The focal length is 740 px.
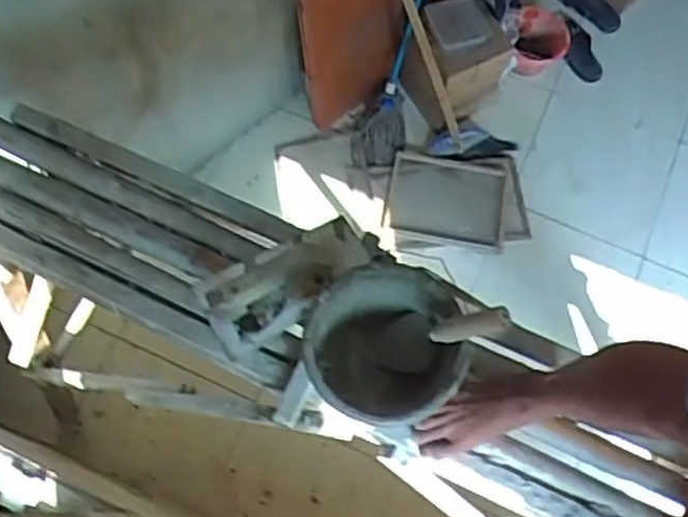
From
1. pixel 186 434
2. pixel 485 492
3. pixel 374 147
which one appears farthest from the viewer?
pixel 374 147

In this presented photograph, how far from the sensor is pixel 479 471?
1.140 meters

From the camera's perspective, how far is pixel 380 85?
7.604 ft

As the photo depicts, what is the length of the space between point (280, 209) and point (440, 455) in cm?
145.7

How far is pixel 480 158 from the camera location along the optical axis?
241.9 cm

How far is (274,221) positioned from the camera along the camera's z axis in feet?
3.987

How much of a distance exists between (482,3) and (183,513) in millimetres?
1739

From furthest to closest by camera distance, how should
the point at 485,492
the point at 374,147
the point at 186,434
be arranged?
the point at 374,147 → the point at 186,434 → the point at 485,492

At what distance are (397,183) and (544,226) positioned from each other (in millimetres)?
516

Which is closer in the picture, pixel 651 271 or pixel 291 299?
pixel 291 299

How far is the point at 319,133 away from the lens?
2387mm

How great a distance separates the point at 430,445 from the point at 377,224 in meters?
1.305

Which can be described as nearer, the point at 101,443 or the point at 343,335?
the point at 343,335

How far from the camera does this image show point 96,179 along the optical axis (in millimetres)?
1257

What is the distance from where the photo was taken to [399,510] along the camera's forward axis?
6.997 feet

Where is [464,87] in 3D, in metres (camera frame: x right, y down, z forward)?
(0.374, -0.530, 2.263)

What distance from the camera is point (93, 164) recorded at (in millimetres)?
1256

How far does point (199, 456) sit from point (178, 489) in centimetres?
10.5

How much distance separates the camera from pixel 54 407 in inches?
83.88

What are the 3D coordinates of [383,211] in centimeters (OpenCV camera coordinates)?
(12.6, -15.0, 236.5)

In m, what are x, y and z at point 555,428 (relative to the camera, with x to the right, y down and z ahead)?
(0.333, 0.267, 1.165)

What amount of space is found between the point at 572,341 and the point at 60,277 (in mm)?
1651

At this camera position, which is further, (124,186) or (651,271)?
(651,271)
